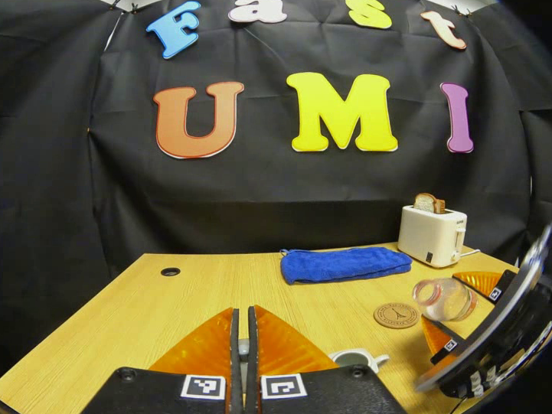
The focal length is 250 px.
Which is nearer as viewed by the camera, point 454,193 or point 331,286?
point 331,286

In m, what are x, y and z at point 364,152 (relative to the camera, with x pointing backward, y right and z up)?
(-0.713, 0.280, 0.190)

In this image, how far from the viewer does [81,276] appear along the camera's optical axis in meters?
0.61

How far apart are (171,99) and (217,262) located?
0.62 metres

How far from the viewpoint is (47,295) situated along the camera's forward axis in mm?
464

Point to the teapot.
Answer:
(359, 360)

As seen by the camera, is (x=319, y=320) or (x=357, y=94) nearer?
(x=319, y=320)

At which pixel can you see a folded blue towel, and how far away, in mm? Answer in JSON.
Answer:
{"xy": [344, 264], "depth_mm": 587}

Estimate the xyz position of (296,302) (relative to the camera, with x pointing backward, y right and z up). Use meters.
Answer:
(-0.459, 0.046, -0.218)

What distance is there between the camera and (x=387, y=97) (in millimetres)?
686

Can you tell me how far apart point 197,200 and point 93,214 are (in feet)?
1.32

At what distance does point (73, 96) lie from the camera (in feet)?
1.82

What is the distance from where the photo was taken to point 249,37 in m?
0.69

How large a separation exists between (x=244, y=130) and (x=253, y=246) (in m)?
0.41

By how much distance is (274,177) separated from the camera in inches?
28.24

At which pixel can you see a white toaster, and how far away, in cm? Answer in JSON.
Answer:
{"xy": [432, 235], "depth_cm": 56.7}

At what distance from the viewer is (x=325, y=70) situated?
68.6 centimetres

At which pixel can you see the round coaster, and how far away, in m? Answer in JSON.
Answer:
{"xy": [396, 314], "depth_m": 0.380}

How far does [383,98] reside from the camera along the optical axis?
0.69m

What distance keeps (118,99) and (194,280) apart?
29.99 inches

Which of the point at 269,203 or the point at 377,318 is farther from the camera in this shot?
the point at 269,203
